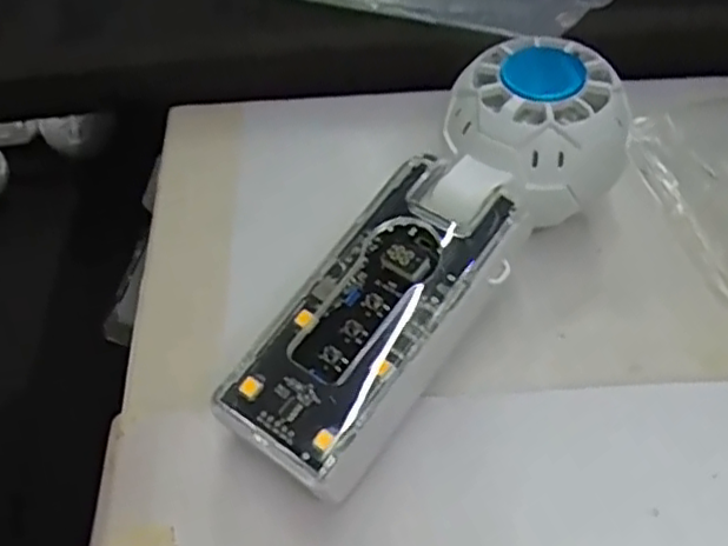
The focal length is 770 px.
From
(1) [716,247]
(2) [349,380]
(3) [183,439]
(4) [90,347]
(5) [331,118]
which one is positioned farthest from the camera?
(4) [90,347]

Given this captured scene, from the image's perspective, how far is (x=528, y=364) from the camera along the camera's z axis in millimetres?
243

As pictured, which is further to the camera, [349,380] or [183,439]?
[183,439]

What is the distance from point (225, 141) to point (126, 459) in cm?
12.5

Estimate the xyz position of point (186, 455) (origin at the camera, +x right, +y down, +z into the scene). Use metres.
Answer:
(-0.055, 0.056, 0.236)

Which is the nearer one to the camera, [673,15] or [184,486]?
[184,486]

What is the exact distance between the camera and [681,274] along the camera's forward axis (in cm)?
26.9

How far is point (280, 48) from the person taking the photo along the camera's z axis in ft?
1.098

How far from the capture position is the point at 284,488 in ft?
0.741

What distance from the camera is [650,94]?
1.096 feet

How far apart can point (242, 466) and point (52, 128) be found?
1.787 feet

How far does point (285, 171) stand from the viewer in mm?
311

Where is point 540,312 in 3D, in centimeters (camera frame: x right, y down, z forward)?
(5.7, 1.3, 24.9)

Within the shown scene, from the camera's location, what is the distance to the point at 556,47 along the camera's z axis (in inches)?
10.42

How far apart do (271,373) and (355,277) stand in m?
0.038

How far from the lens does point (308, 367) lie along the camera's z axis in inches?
8.61

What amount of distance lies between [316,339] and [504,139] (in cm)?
8.9

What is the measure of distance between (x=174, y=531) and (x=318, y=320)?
7.3 cm

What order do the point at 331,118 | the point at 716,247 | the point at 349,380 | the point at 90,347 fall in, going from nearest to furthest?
1. the point at 349,380
2. the point at 716,247
3. the point at 331,118
4. the point at 90,347

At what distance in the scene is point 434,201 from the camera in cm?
24.9

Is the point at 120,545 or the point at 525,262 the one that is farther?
the point at 525,262

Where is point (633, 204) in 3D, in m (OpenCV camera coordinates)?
(0.102, -0.026, 0.290)

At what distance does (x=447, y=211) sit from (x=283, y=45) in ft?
0.422
